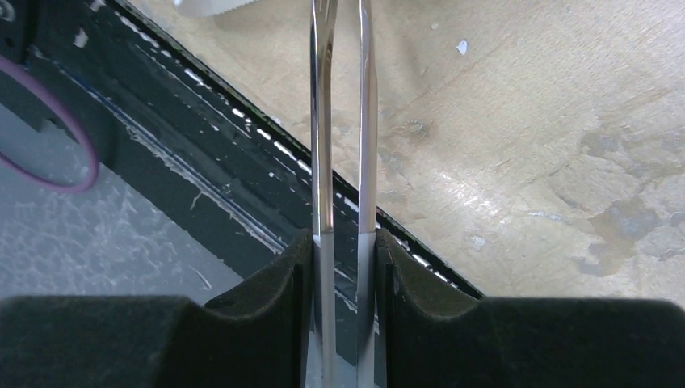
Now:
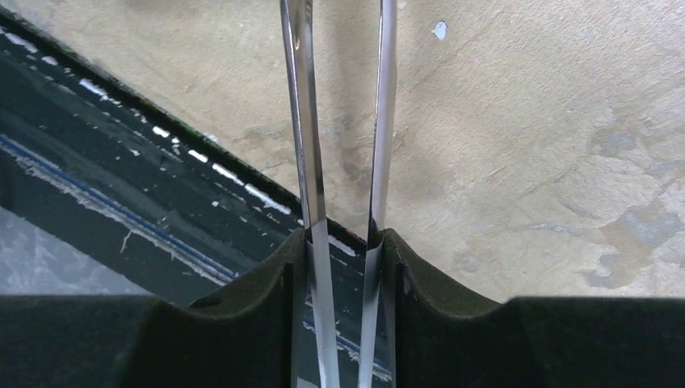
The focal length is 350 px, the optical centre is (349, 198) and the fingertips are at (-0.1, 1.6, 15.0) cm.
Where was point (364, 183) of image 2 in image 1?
[393, 166]
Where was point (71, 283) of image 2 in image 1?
[144, 235]
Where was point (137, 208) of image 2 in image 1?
[208, 174]
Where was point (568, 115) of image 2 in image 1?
[561, 120]
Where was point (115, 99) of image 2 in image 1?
[208, 85]
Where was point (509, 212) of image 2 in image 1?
[511, 199]
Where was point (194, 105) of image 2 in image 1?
[267, 93]
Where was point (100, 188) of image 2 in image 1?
[183, 156]
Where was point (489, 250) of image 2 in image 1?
[494, 232]
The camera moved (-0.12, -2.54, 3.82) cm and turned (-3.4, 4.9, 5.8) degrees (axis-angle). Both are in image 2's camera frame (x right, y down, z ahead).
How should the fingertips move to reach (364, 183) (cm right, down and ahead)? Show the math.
In image 1: (393, 166)
Lens distortion: small
Corrected for the turn = (393, 166) rotated by (3.4, -4.9, -5.8) degrees = (359, 142)
Disparity in y = 142 - 183 = -41 px
Pixels from centre = 142 - 198 = -56 px
Depth = (focal length * move down - pixels from centre * move ahead) / disparity = (350 * (-2.54) - (-56) * 3.82) / (-41) = (-889 - (-213.92)) / (-41) = -675.08 / (-41) = 16.5 cm
Right of the camera = (x - centre x) * depth / focal length = (364 - 349) * 16.5 / 350 = 0.7 cm
Down from the camera = (y - centre y) * depth / focal length = (183 - 198) * 16.5 / 350 = -0.7 cm
From the fingertips = (right, down, depth) - fingertips = (0.7, -0.7, 16.5) - (-0.1, 1.6, 15.0) = (0.8, -2.3, 1.5) cm
Between the fingers? no
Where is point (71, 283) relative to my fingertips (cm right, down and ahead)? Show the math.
In image 1: (144, 235)
Lens distortion: small
Corrected for the turn = (144, 235) rotated by (3.4, -4.9, -5.8) degrees = (107, 239)
Disparity in y = 239 - 283 = -44 px
Pixels from centre = 239 - 198 = 41 px
Depth = (focal length * move down - pixels from centre * move ahead) / disparity = (350 * (-2.54) - 41 * 3.82) / (-44) = (-889 - 156.62) / (-44) = -1045.62 / (-44) = 23.8 cm
Right of the camera ≈ -19.2 cm
Down from the camera ≈ 5.9 cm
From the fingertips = (right, down, depth) - fingertips = (-19.2, 5.9, 23.8) - (-0.1, 1.6, 15.0) = (-19.1, 4.3, 8.8) cm
Between the fingers? no
